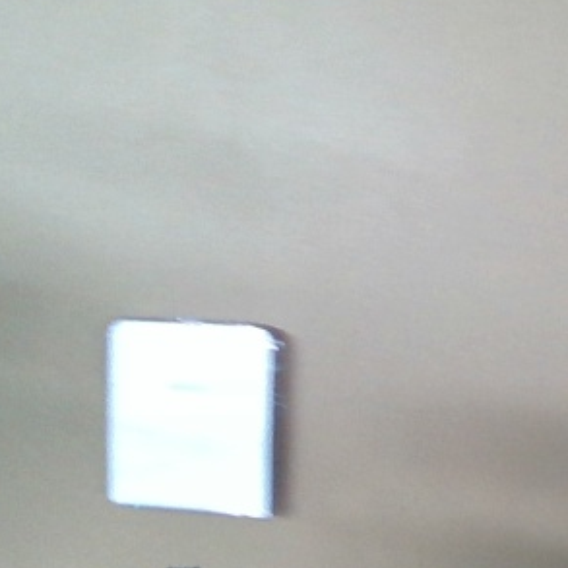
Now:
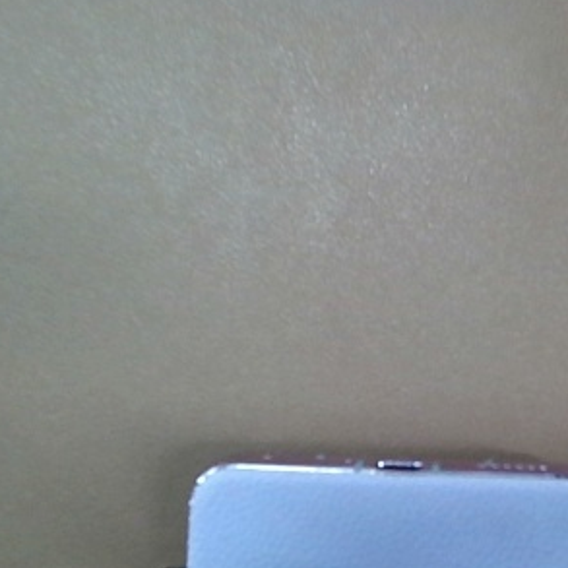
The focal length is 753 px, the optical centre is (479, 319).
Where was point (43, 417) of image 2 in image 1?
[52, 328]
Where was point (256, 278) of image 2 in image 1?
[127, 257]
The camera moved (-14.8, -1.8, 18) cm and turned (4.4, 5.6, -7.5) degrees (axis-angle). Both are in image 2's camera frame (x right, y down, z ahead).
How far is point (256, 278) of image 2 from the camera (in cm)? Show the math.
In image 1: (127, 257)
Lens distortion: small
Without the rotation = (127, 257) rotated by (-4.4, -5.6, 7.5) degrees = (43, 261)
Shift in x = 43 - 256 = -213 px
Pixels from centre = 43 - 479 = -436 px
Depth = (focal length * move right - pixels from centre * move ahead) / shift = (753 * (-14.8) - (-436) * 18) / (-213) = (-11144.4 - (-7848)) / (-213) = -3296.4 / (-213) = 15.5 cm
